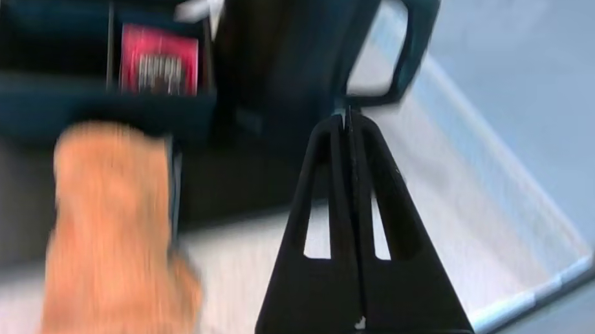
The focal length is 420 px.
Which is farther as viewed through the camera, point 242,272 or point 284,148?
point 284,148

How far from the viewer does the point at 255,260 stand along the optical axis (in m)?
0.325

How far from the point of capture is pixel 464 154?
444mm

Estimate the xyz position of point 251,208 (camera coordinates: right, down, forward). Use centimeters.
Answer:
(-3.8, 3.5, 35.2)

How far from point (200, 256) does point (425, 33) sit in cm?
23.7

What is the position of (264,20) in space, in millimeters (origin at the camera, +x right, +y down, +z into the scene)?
(-24, -107, 300)

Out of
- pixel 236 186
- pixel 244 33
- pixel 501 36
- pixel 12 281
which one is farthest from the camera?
pixel 501 36

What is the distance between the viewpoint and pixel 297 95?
1.106ft

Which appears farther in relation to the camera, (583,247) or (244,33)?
(583,247)

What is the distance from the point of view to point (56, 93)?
0.945 feet

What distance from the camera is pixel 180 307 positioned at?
24.7 centimetres

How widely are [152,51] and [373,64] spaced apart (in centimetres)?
28.2

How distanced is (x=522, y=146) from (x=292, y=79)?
252mm

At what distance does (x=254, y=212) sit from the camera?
1.149 ft

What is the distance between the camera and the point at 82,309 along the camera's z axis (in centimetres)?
23.7

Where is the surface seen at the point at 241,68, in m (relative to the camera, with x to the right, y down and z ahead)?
(-0.045, -0.079, 0.333)

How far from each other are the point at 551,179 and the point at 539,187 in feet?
0.048

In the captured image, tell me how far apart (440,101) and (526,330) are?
10.29 inches

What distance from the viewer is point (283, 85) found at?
0.329 m

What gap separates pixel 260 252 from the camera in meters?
0.330

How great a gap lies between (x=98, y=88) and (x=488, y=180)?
0.368 metres

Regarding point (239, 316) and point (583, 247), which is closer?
point (239, 316)

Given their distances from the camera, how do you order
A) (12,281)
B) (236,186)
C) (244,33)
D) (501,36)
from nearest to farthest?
1. (12,281)
2. (244,33)
3. (236,186)
4. (501,36)
